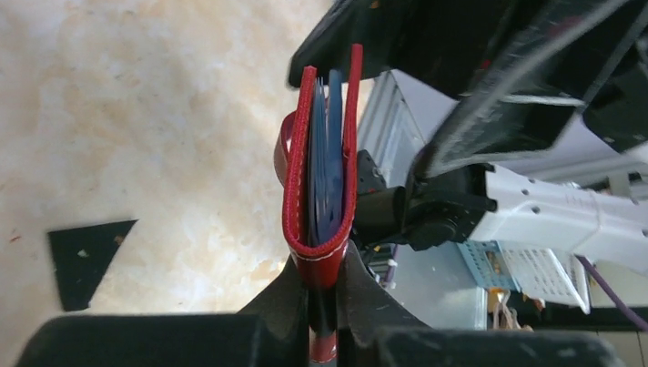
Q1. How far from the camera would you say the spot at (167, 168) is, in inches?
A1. Around 10.8 in.

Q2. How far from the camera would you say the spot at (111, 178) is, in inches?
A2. Around 9.4 in.

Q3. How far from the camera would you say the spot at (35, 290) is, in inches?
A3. Around 7.7 in.

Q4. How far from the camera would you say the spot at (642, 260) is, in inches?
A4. Around 14.2 in.

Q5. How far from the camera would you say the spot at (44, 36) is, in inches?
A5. Around 8.8 in.

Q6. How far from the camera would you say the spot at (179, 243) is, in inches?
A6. Around 10.6 in.

